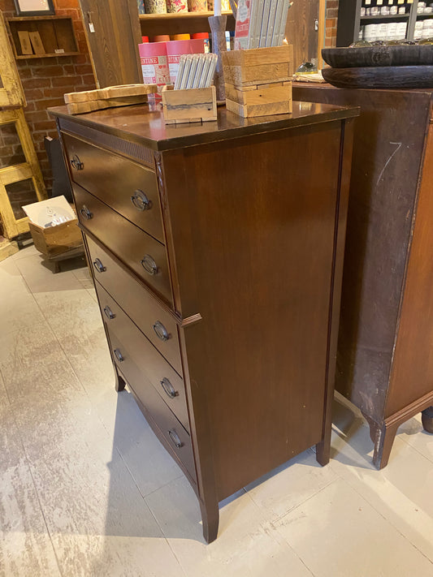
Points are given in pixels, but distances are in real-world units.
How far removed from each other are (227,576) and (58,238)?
2.37 metres

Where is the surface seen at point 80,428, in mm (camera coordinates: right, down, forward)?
(-539, 555, 1667)

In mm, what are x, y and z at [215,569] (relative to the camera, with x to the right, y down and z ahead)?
(-2, 774, 1155)

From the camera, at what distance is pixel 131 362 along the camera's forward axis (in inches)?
58.0

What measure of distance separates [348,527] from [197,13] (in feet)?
11.1

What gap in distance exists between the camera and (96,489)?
141cm

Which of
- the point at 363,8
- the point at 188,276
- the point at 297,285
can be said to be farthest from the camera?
the point at 363,8

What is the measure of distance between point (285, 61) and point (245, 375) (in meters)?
0.74

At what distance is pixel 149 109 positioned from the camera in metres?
1.15

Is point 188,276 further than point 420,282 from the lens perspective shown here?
No

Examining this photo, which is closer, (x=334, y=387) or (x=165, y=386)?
(x=165, y=386)

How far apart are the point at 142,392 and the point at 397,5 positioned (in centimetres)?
463

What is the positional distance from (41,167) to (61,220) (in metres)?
0.98

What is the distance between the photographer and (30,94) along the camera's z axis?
348cm

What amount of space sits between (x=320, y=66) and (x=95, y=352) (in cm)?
349

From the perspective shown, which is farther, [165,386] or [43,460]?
[43,460]

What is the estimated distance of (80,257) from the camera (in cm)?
317

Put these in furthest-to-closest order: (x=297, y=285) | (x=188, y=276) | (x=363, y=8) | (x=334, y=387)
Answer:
(x=363, y=8)
(x=334, y=387)
(x=297, y=285)
(x=188, y=276)

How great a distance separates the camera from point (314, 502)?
1.31m

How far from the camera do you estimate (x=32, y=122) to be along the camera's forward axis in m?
3.56

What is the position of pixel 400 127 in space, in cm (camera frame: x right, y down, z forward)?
(43, -37, 97)

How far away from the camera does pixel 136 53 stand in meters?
2.91

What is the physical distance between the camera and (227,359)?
1030 millimetres
